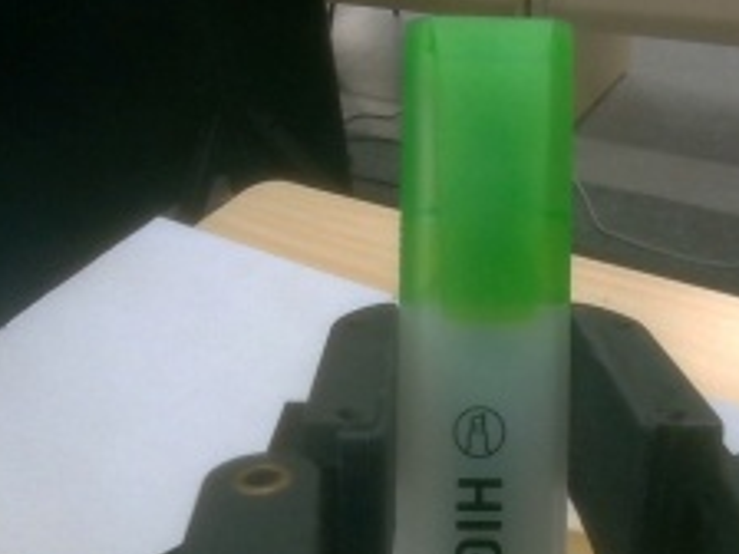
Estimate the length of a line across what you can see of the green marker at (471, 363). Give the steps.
Actual size ≈ 1.9 cm
Edge pixels: (401, 362), (566, 365)
Size in pixels = sqrt((566 - 401)^2 + (365 - 362)^2) = 165 px
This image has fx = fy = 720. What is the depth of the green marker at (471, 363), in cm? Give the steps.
Distance from the camera = focal length * actual size / size in pixels = 720 * 1.9 / 165 = 8.3 cm
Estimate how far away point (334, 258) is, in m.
0.466
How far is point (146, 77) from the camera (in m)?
1.063
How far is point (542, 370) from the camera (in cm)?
8.1
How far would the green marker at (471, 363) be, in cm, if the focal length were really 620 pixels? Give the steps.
Distance from the camera = focal length * actual size / size in pixels = 620 * 1.9 / 165 = 7.1 cm
